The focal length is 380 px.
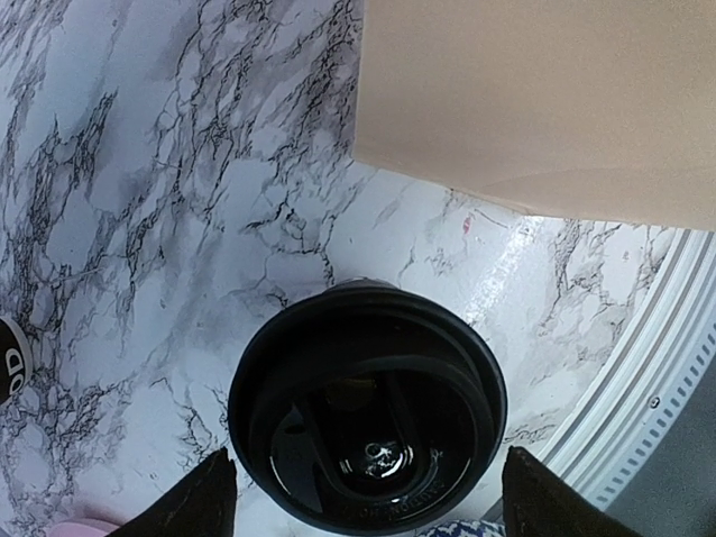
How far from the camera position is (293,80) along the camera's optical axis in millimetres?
199

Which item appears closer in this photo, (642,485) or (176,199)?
(176,199)

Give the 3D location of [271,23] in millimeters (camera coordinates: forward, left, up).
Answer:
(193, 53, 148)

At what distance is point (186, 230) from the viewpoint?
0.21m

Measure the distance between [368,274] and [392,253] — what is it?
0.70 inches

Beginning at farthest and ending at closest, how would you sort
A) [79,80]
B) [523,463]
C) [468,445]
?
[79,80]
[468,445]
[523,463]

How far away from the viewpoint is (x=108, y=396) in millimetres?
225

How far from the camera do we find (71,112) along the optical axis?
197 millimetres

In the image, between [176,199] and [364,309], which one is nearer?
[364,309]

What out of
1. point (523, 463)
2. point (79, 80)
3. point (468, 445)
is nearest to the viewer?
point (523, 463)

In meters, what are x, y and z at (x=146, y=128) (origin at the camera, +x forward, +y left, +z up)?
(0.201, 0.132, 0.087)

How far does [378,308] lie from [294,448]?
0.05 metres

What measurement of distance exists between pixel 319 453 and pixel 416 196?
5.96 inches

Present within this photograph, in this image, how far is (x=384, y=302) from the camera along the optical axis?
0.10 metres

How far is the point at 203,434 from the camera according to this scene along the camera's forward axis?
9.01 inches

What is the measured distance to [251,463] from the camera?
98mm

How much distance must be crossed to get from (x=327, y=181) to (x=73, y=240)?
180 mm

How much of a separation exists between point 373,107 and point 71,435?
33.6 centimetres

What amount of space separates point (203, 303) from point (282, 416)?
0.468 feet

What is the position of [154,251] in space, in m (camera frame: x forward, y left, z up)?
(0.211, 0.126, 0.011)

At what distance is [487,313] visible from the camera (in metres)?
0.22

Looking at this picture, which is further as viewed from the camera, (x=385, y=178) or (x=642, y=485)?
(x=642, y=485)

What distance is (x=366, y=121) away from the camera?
19.9cm
